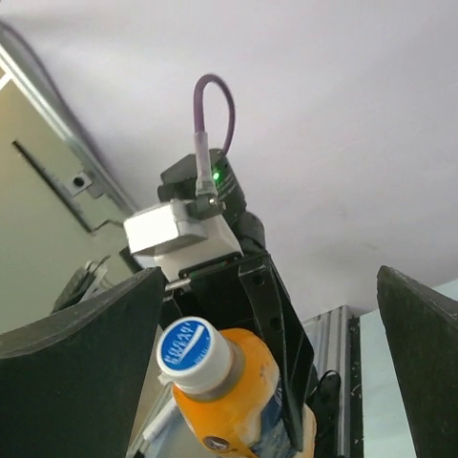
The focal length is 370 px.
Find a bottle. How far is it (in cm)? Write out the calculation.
Pixel: (224, 374)
Edge pixels: (189, 427), (276, 366)
Size in pixels = √((276 - 189)² + (427 - 366)²) = 106 px
Real size ≈ 5.7 cm
Distance from the camera = focal length · real size / size in pixels = 370 · 5.7 / 106 = 19.9 cm
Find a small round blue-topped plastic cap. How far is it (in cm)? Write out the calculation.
Pixel: (193, 352)
Edge pixels: (167, 329), (220, 382)
Size in pixels = √((220 - 167)² + (382 - 329)²) = 75 px
Real size ≈ 3.7 cm
Distance from the camera = focal length · real size / size in pixels = 370 · 3.7 / 75 = 18.3 cm
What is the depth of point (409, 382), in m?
0.12
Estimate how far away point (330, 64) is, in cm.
66.2
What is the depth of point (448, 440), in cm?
8.9
